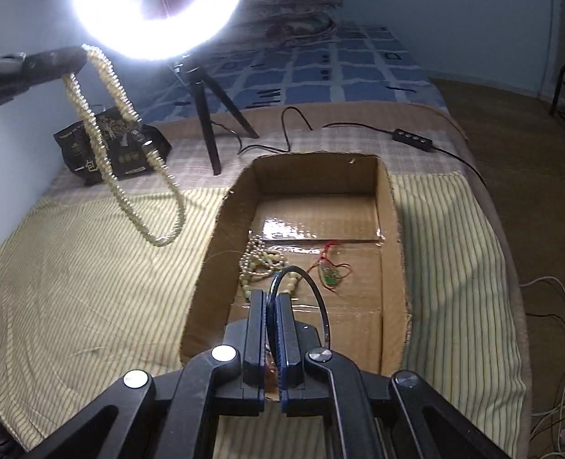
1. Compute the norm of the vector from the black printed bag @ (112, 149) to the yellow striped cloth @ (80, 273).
0.248 meters.
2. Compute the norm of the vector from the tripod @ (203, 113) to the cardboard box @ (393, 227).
0.338 meters.
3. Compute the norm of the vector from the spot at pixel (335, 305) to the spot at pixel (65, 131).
0.588 meters.
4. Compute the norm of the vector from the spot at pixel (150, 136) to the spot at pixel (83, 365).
0.396 meters.
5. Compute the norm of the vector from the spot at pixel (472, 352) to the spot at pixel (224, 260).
0.275 meters.
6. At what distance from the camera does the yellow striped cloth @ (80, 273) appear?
0.357 meters.
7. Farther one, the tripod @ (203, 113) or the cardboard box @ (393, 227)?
The tripod.
